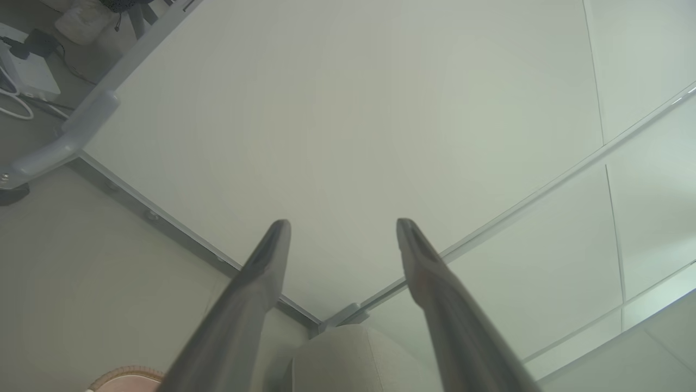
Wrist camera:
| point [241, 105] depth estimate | 59.8 cm. |
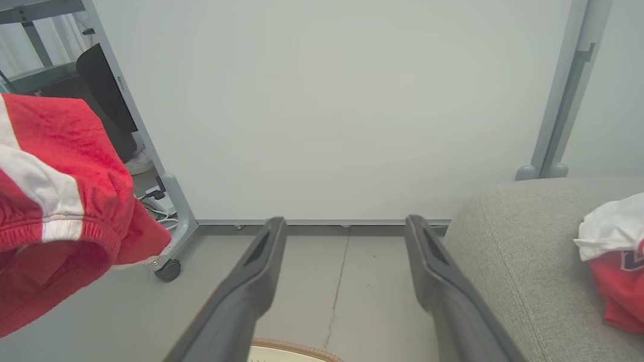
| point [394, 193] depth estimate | 77.1 cm. |
